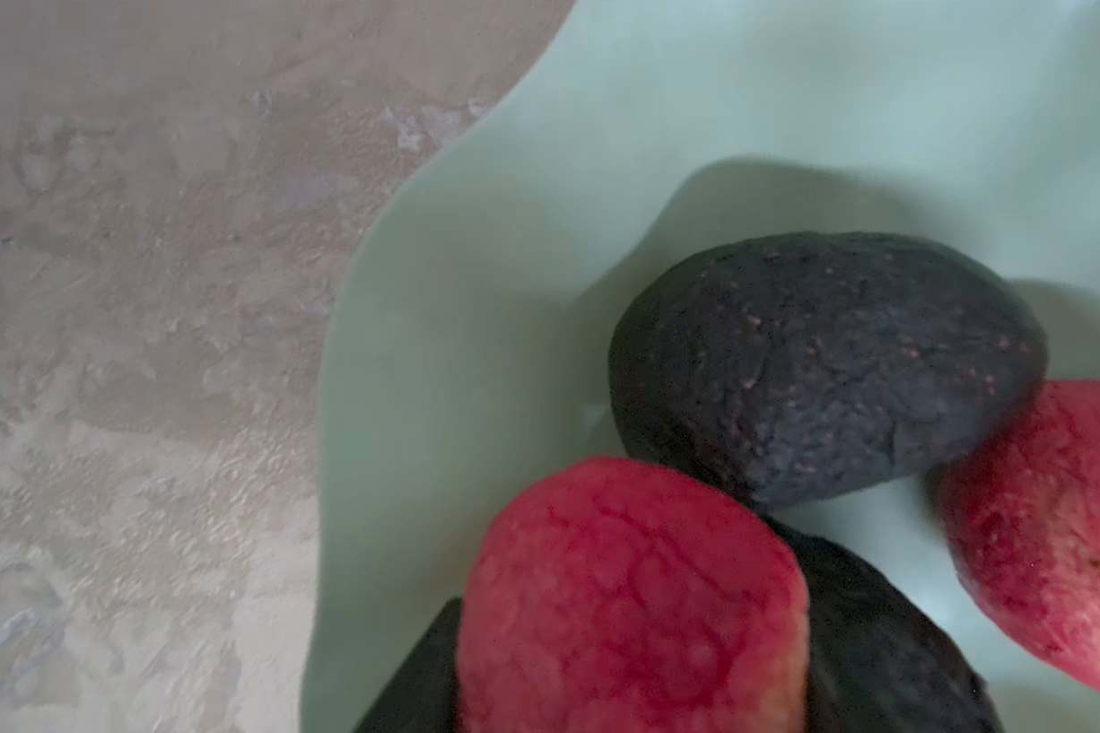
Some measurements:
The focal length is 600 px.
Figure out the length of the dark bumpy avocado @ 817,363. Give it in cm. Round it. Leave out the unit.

9

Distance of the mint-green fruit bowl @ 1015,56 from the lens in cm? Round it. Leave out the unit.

12

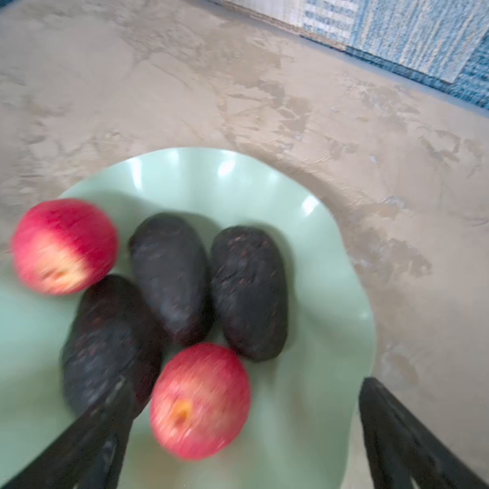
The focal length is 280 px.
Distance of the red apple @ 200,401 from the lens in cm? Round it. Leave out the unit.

15

